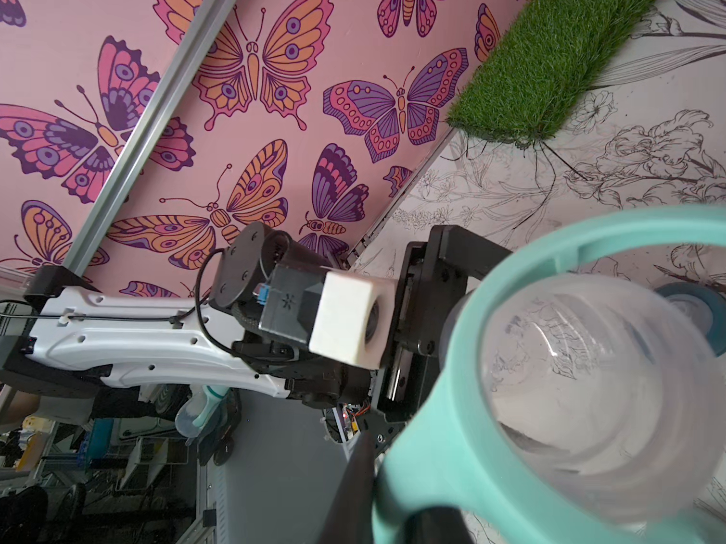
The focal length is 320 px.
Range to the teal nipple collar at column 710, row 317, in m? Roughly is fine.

0.25 metres

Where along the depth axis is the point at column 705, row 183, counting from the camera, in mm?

297 millimetres

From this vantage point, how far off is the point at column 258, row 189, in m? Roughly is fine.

0.63 metres

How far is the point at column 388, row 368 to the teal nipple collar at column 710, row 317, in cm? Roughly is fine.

29 centimetres

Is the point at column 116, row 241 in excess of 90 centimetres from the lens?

no

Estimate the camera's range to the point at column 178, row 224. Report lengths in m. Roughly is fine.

0.61 metres

